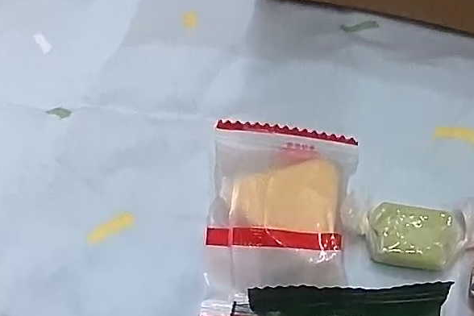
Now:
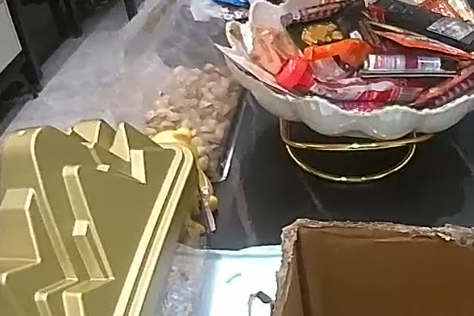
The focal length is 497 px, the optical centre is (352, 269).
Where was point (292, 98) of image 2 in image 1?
out of view
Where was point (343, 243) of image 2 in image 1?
out of view
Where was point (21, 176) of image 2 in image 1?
out of view
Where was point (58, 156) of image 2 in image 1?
out of view
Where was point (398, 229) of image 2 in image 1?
out of view
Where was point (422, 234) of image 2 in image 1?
out of view
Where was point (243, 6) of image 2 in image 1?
out of view
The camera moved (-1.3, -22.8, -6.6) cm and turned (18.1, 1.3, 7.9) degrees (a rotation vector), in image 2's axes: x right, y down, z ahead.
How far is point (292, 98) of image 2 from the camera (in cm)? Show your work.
Same point in image 1: out of view, so can't triangulate
Estimated depth ≈ 39.1 cm
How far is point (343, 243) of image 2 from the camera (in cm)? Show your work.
Same point in image 1: out of view, so can't triangulate
Estimated depth ≈ 24.4 cm
